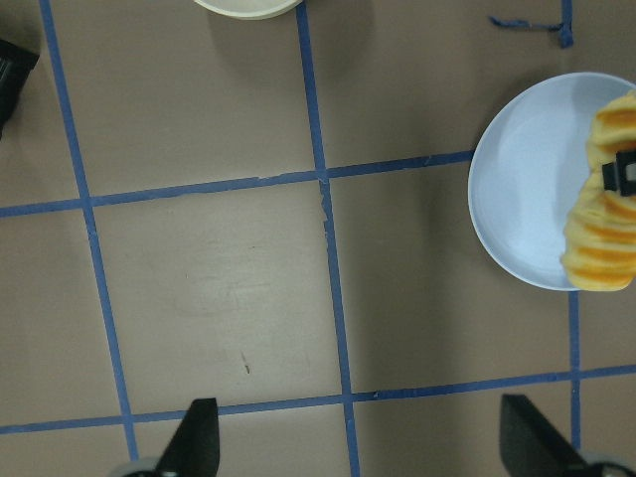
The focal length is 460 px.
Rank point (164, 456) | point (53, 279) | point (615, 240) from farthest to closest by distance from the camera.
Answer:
point (53, 279), point (615, 240), point (164, 456)

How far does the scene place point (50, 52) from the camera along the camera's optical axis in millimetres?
442

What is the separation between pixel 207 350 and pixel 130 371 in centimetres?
8.7

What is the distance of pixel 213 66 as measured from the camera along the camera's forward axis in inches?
17.35

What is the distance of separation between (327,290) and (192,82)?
0.244 m

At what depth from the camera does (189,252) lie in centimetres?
47.2

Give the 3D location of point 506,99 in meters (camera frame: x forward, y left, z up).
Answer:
(0.441, -0.178, 0.135)

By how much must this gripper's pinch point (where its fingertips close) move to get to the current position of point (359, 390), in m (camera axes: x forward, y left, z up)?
(0.333, -0.029, -0.103)

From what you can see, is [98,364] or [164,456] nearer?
[164,456]

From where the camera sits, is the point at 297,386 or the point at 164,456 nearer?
the point at 164,456

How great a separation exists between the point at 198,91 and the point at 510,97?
0.300m

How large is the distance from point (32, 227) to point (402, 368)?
0.411 m

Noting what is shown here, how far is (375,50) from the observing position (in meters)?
0.435

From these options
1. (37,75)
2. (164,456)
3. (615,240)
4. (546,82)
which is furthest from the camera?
(37,75)

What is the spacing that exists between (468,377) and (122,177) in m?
0.412

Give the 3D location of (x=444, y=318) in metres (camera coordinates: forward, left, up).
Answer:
(0.478, -0.129, -0.081)

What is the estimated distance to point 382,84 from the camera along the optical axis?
44.0 centimetres

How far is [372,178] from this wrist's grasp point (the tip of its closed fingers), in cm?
32.0

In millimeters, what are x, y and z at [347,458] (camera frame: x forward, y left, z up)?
(508, -29, -241)

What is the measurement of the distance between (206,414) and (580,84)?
0.437 m

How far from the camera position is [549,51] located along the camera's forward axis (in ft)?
1.419

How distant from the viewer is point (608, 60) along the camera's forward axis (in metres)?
0.433

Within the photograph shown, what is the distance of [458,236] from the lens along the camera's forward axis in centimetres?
46.4

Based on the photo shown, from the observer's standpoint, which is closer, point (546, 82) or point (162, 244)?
point (546, 82)

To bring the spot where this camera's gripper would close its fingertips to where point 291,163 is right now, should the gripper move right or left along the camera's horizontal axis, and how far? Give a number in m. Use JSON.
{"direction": "left", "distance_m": 0.041}

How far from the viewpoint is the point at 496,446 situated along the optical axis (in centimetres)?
50.1

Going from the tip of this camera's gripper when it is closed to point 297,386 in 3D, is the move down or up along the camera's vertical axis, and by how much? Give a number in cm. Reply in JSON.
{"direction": "down", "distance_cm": 9.9}
